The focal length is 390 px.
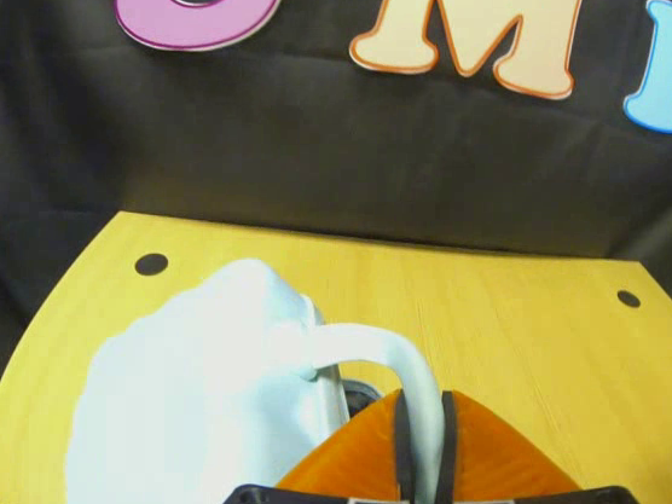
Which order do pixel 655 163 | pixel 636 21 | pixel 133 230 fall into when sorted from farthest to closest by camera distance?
pixel 133 230
pixel 655 163
pixel 636 21

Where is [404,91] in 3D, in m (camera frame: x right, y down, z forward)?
(0.083, -0.248, 0.478)

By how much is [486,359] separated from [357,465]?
0.441 metres

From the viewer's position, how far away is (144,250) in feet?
2.043

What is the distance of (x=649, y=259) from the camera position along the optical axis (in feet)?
1.965

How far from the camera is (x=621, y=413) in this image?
370 mm

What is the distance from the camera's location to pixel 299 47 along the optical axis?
1.464 feet

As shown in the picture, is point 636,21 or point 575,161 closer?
point 636,21

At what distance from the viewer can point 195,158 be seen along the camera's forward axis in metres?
0.593

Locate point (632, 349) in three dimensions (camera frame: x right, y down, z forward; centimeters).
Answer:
(45.8, 19.0, 46.4)

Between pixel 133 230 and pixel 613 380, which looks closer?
pixel 613 380

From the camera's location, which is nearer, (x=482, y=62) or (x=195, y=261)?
(x=482, y=62)

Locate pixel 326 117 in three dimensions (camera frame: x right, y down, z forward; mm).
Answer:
(-20, -214, 522)

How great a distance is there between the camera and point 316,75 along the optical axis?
47.5 cm

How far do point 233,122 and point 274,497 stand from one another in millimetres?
562

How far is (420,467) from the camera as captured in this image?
96 mm

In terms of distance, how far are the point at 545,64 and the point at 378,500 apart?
0.575 meters

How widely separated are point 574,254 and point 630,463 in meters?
0.493

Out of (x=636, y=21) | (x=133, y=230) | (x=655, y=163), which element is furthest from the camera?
(x=133, y=230)

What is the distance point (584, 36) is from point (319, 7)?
1.215ft

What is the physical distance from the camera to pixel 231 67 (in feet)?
1.548

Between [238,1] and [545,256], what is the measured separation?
0.726 meters

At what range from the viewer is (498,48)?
0.415 meters
